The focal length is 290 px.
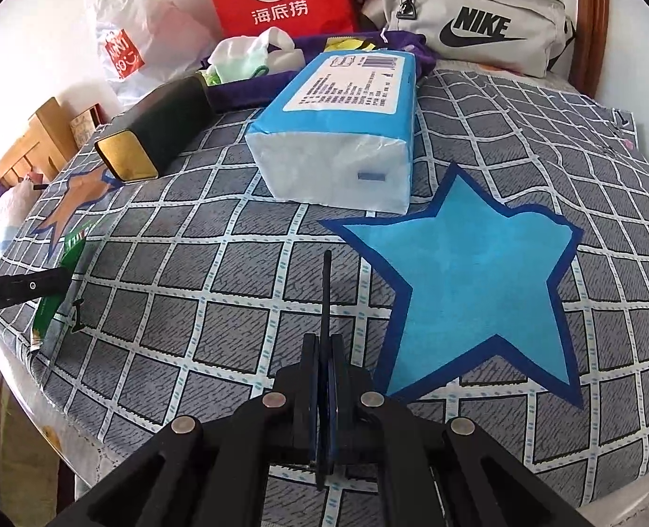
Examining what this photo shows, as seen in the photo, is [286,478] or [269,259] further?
[269,259]

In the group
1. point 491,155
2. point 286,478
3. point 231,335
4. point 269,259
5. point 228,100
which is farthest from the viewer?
point 228,100

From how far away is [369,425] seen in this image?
7.1 cm

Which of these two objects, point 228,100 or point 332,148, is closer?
point 332,148

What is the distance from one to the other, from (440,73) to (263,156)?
0.29m

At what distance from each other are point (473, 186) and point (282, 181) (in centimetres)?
12.5

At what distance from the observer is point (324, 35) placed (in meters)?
0.36

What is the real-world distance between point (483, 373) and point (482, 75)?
0.38 metres

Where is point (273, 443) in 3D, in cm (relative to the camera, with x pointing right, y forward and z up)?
(-1.3, 6.5, -4.7)

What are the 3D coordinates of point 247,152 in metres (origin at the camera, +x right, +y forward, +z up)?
(-0.067, 0.231, 0.096)

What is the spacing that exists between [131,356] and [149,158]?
179mm

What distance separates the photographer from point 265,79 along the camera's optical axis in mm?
256

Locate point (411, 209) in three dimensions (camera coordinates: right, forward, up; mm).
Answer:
(52, 167, 33)

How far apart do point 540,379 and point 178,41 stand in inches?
24.09

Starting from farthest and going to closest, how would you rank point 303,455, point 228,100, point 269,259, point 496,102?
point 228,100 > point 496,102 > point 269,259 > point 303,455

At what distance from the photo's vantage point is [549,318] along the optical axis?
0.11 meters

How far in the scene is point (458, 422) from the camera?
65 millimetres

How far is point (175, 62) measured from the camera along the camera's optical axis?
0.37 m

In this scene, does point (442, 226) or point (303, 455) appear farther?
point (442, 226)

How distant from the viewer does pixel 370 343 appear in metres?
0.12

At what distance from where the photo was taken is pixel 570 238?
0.13 metres

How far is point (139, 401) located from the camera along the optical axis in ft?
0.39

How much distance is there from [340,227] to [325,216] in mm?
14
